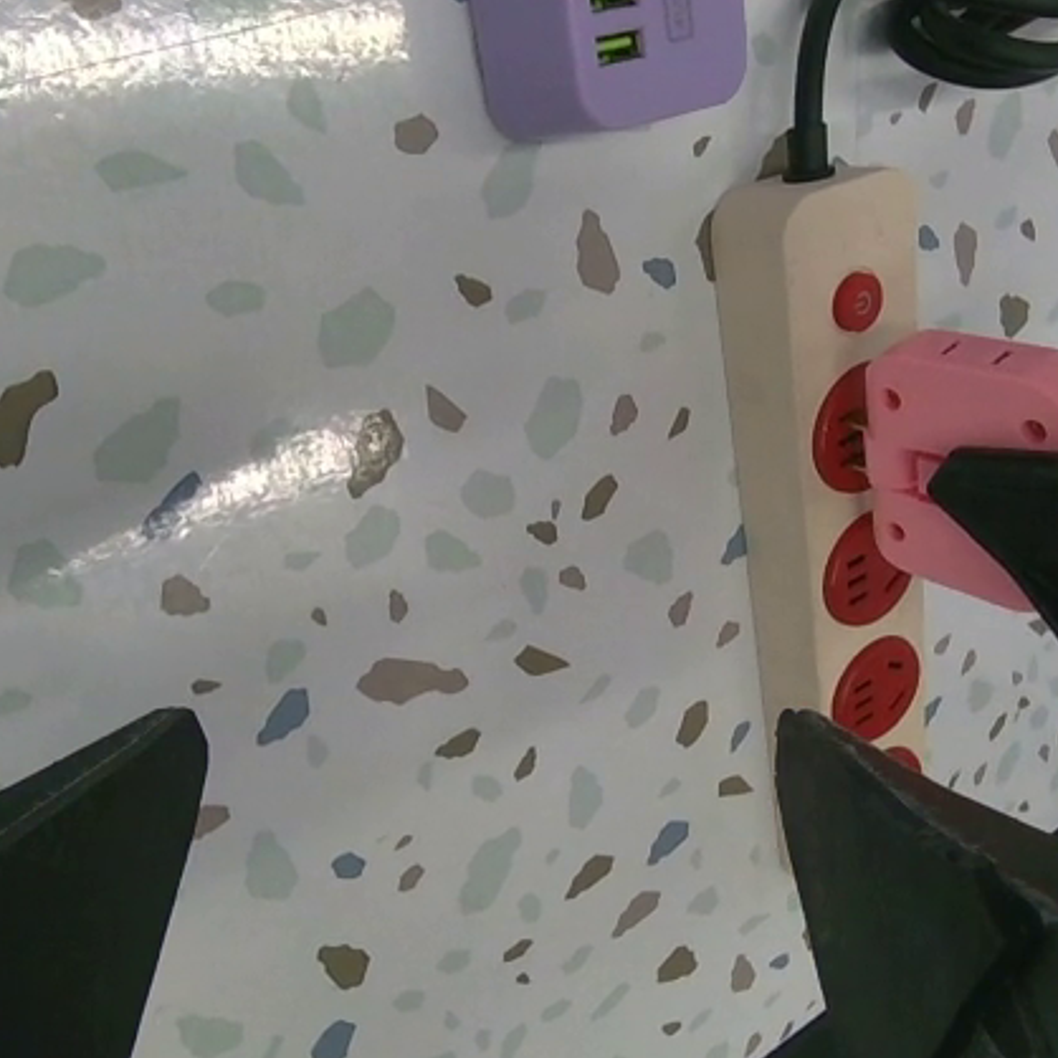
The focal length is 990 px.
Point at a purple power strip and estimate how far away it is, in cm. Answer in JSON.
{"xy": [601, 36], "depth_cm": 19.0}
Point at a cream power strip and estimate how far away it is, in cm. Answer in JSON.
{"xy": [813, 256], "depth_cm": 24.6}
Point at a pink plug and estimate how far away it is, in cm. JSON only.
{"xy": [947, 391], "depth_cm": 23.0}
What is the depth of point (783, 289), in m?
0.249
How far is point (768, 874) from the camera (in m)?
0.365
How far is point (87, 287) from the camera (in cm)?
18.2
